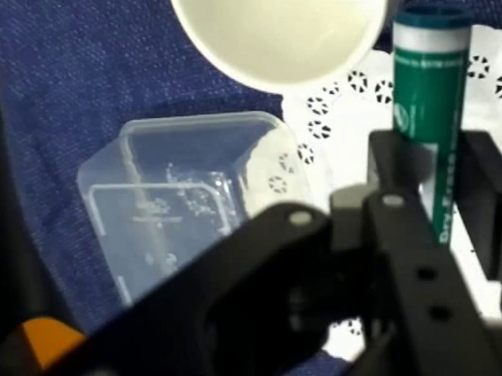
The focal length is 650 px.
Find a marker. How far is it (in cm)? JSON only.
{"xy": [433, 26], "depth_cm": 14.6}
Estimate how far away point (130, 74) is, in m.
0.412
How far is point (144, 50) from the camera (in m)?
0.400
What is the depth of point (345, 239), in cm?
12.4
